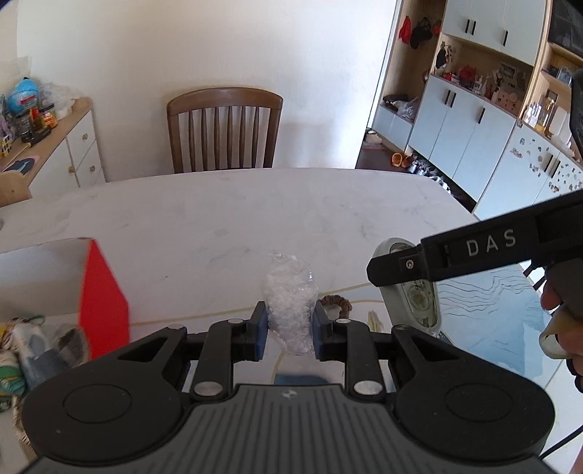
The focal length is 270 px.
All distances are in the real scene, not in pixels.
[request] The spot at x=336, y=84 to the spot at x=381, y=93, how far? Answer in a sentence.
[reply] The distance of the spot at x=336, y=84 from the spot at x=381, y=93 is about 197.8 cm.
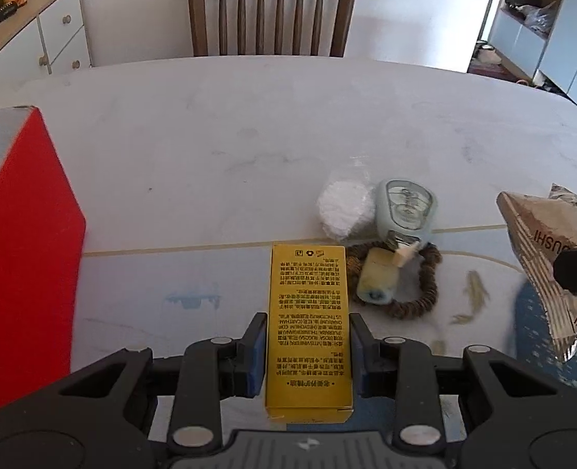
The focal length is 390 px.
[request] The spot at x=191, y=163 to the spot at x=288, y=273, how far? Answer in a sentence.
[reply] The distance of the spot at x=191, y=163 from the spot at x=288, y=273 is about 20.9 cm.
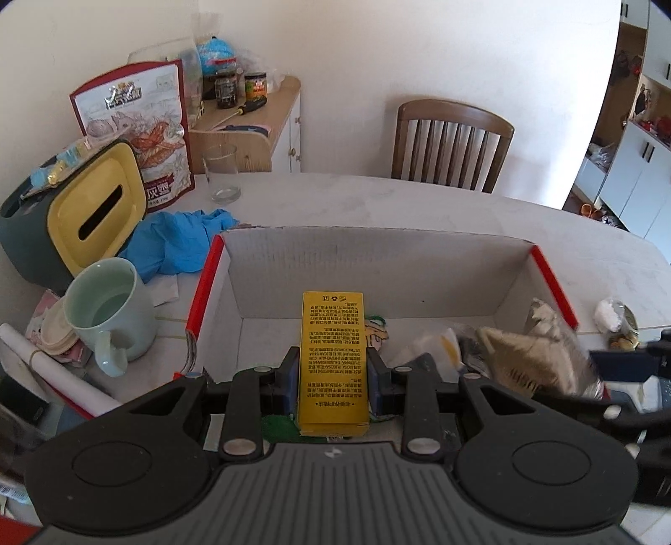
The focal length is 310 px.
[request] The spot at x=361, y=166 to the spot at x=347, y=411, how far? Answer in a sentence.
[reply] The distance of the spot at x=361, y=166 from the spot at x=347, y=411 is about 115.9 cm.
